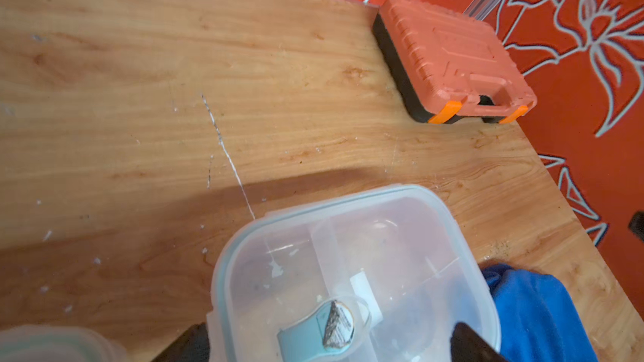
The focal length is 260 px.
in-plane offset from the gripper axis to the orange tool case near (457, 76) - 186 millimeters right / 61 millimeters up
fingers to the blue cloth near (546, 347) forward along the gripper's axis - 99 millimeters
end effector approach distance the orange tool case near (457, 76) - 329 millimeters
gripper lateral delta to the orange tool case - 186 millimeters right
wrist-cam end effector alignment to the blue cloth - 220 millimeters right / 157 millimeters down
